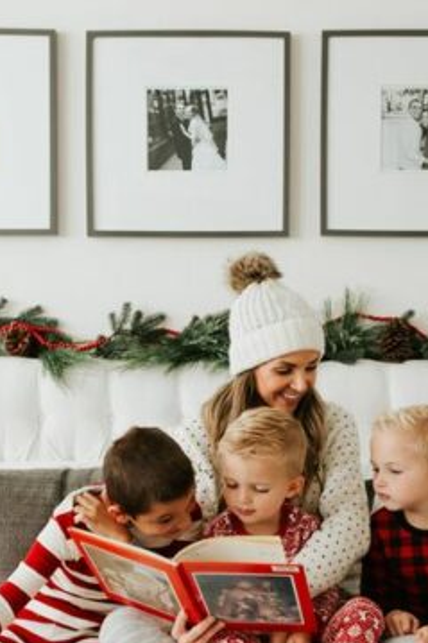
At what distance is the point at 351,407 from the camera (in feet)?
7.87

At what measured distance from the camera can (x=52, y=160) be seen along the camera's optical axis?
261 centimetres

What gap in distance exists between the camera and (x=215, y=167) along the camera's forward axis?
2.60 m

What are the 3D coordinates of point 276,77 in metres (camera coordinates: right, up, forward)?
(0.15, 0.58, 2.59)

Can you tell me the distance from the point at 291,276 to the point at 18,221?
0.68 m

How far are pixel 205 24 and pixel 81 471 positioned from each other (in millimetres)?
1178

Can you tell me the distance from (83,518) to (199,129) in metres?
1.19

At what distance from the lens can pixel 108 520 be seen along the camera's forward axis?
1727 millimetres

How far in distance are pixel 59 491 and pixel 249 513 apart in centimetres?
45

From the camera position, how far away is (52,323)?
2586mm

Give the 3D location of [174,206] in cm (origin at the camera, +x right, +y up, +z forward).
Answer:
(-10, 28, 260)

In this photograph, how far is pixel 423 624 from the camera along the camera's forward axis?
179 cm

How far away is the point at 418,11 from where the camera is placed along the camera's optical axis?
2.61 m

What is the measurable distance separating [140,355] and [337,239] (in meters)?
0.57

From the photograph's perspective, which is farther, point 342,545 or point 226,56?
point 226,56

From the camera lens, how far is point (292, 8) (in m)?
2.61

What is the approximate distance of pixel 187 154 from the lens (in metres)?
2.60

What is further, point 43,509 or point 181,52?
point 181,52

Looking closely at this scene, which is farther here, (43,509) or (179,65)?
(179,65)

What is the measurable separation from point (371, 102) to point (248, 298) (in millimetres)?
782

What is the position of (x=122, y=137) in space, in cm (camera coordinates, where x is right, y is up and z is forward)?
(-22, 44, 261)
